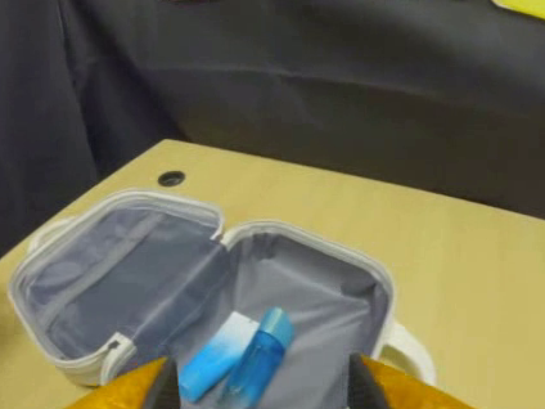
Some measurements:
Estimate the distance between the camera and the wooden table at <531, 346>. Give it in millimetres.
Approx. 415mm
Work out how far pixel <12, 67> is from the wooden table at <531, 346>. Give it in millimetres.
Approx. 987mm
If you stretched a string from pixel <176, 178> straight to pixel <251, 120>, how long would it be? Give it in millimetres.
Approx. 175mm
